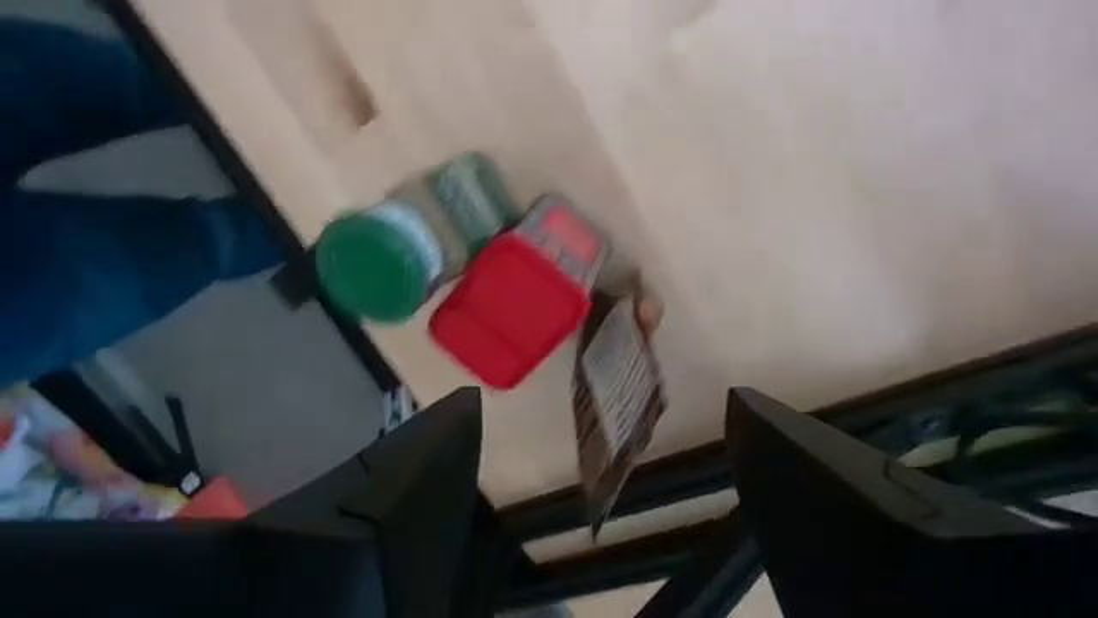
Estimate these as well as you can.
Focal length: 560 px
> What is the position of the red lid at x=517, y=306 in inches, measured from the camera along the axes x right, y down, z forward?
(-0.5, -0.1, 8.8)
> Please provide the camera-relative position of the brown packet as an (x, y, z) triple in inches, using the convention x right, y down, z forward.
(1.1, 1.5, 8.7)
